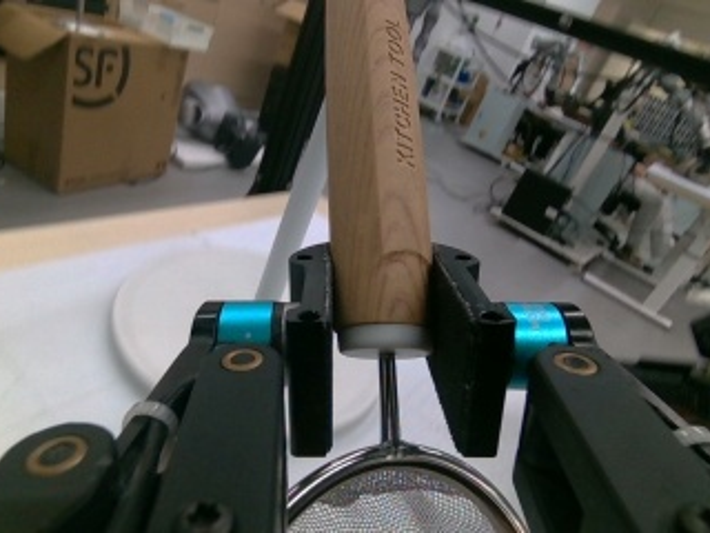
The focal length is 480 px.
Operator: Need the farther of pixel x=509, y=29 and pixel x=373, y=338 from the camera.
Robot: pixel x=509, y=29
Operator: Where along the depth axis is pixel x=138, y=165, counting from the camera (meters)?
Robot: 1.83
Operator: Please estimate how far pixel x=509, y=29 lies from pixel x=138, y=165. Answer in meters.
Robot: 4.03
Operator: Measure the straight-line distance from pixel x=529, y=298 to pixel x=584, y=61. Answer in meters.
Robot: 3.06
